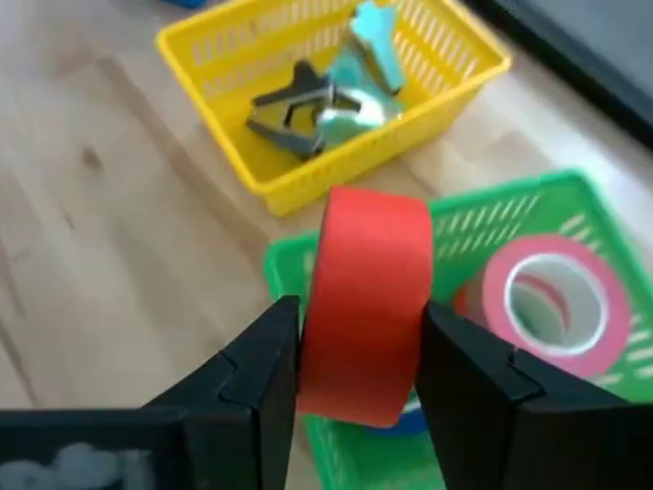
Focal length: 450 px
Q1. From the camera's view, which side of the pink tape roll @ (577, 339) should you push, right or left, to slide it toward the red tape roll @ (374, 253)?
1. right
2. left
A1. 1

Q2. Reading the scene left to right like a line of text, which comes first, the pink tape roll @ (577, 339) or the red tape roll @ (374, 253)?
1. the pink tape roll
2. the red tape roll
A2. 2

Q3. If a photographer sorted just the pink tape roll @ (577, 339) and the red tape roll @ (374, 253) into near and far layers, would the red tape roll @ (374, 253) go in the background or the foreground?
1. the background
2. the foreground
A3. 2

